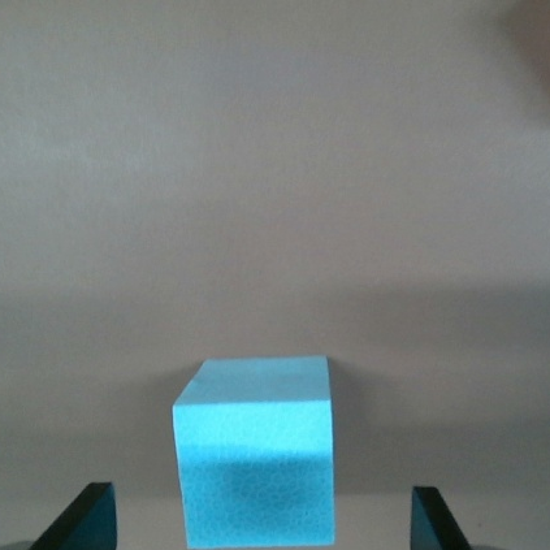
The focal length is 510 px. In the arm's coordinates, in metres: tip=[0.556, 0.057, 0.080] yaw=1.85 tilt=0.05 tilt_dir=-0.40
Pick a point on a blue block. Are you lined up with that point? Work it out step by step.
Blue block: at (252, 419)
Where the gripper would land: (273, 466)
Error right in the image ≈ -0.007 m
Error up in the image ≈ 0.019 m
Image right, in the arm's axes = (cos(yaw), sin(yaw)) = (cos(1.85), sin(1.85)) = (-0.276, 0.961)
Image up, in the arm's axes = (-sin(yaw), cos(yaw)) = (-0.961, -0.276)
Move = error right * image right + error up * image up = -0.007 * (-0.276, 0.961) + 0.019 * (-0.961, -0.276) = (-0.016, -0.012) m
Goal = tip + move = (0.556, 0.057) + (-0.016, -0.012) = (0.540, 0.045) m
Distance to move = sqrt((-0.016)^2 + (-0.012)^2) = 0.02000 m
Lined up (within 0.02 m)? 0.02000 >= 0.02, so no
